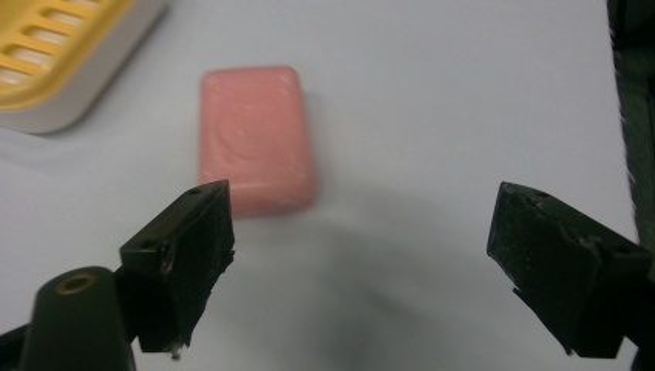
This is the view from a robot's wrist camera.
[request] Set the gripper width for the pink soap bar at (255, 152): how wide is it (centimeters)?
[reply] 5.0
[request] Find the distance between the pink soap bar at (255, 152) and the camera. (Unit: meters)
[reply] 0.153
